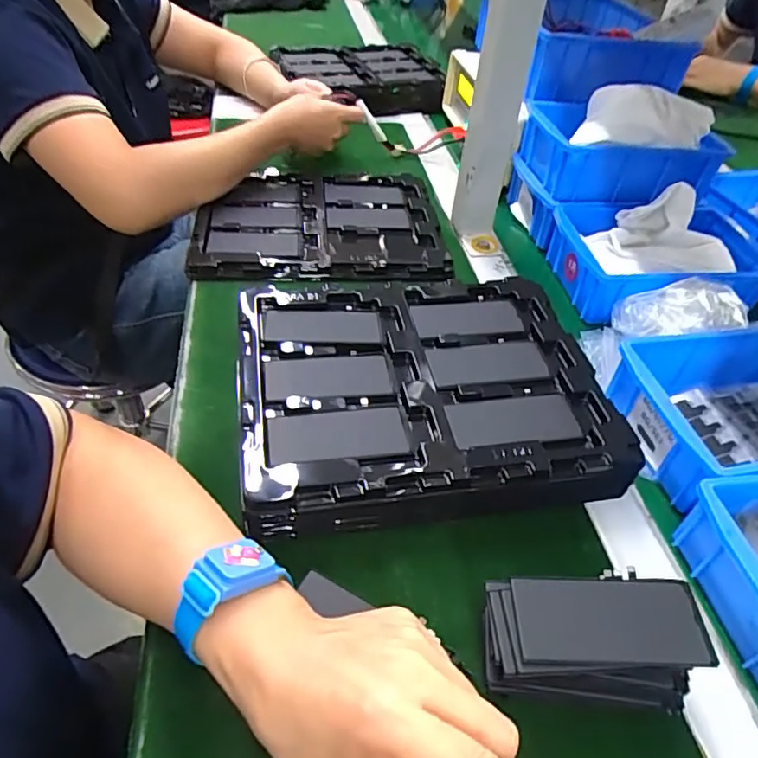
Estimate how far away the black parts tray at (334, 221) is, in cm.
64.5
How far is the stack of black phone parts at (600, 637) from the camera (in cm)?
31.2
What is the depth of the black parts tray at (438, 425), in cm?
45.3
